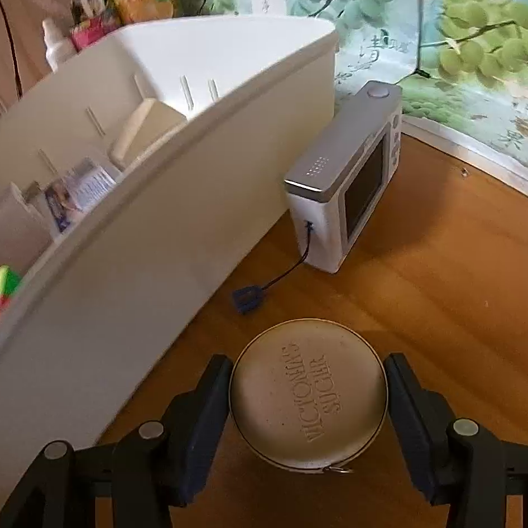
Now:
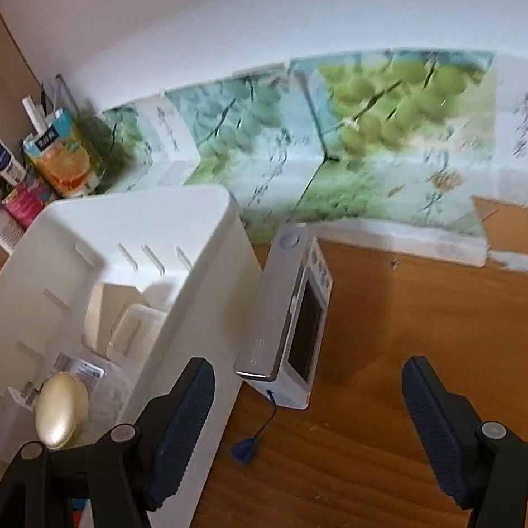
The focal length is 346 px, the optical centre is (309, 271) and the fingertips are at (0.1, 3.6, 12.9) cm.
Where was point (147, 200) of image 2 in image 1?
[233, 25]
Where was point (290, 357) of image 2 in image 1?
[347, 193]
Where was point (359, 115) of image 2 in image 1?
[463, 40]
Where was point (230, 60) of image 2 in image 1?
out of view
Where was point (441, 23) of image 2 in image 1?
out of view
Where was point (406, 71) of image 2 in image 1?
[523, 14]
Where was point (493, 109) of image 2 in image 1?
out of view
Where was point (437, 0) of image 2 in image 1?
out of view
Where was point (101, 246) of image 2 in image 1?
[161, 80]
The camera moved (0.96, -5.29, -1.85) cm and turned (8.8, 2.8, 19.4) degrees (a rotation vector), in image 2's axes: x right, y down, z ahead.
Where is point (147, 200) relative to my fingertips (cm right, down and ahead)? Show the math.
Same point in image 1: (233, 25)
Lens distortion: too large to triangulate
Depth ≈ 20.4 cm
Right of the camera ≈ -10.6 cm
Down from the camera ≈ -4.6 cm
From the fingertips = (right, down, depth) - fingertips = (-10.6, -4.6, 20.4) - (0.1, 3.6, 12.9) = (-10.7, -8.2, 7.5) cm
If I closed now, would that point be between the fingertips? no
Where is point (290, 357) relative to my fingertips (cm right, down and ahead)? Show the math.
Same point in image 1: (347, 193)
Lens distortion: small
Corrected for the turn = (347, 193) rotated by (-8.8, -2.8, -19.4) degrees = (311, 241)
Disparity in y = 241 - 357 = -116 px
Pixels from centre = 241 - 271 = -30 px
Depth = (focal length * move down - pixels from centre * move ahead) / disparity = (346 * (-5.29) - (-30) * (-1.85)) / (-116) = (-1830.34 - 55.5) / (-116) = -1885.84 / (-116) = 16.3 cm
Right of the camera = (x - centre x) * depth / focal length = (290 - 309) * 16.3 / 346 = -0.9 cm
Down from the camera = (y - centre y) * depth / focal length = (357 - 271) * 16.3 / 346 = 4.1 cm
From the fingertips = (right, down, depth) - fingertips = (-0.9, 4.1, 16.3) - (0.1, 3.6, 12.9) = (-1.0, 0.5, 3.4) cm
If I closed now, would that point be between the fingertips? no
